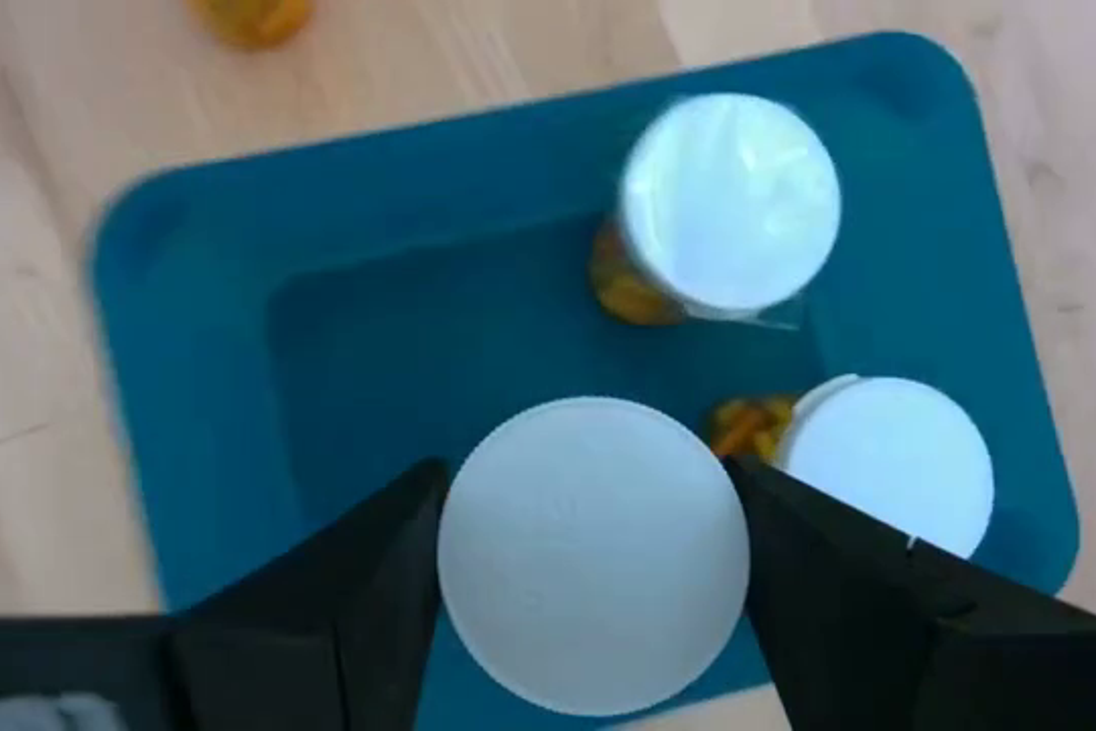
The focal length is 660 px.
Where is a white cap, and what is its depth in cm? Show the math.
Position in the image: (593, 545)
Opposite edges: (439, 557), (747, 557)
Size in pixels = 747 - 439 = 308 px
Real size ≈ 4.3 cm
Distance = focal length · real size / size in pixels = 660 · 4.3 / 308 = 9.2 cm
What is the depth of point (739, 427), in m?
0.184
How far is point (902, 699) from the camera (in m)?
0.062
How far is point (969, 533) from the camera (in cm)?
13.0
